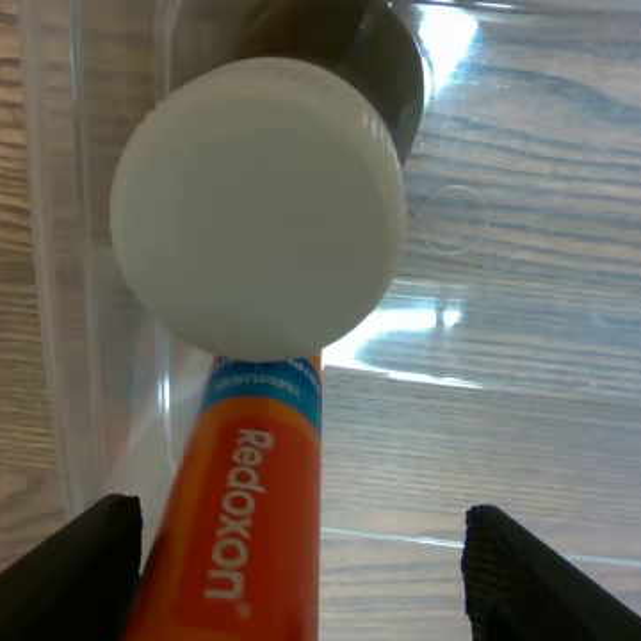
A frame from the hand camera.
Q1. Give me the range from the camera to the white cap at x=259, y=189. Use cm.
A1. 5.4 cm.

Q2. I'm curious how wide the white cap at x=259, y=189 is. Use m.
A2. 0.028 m.

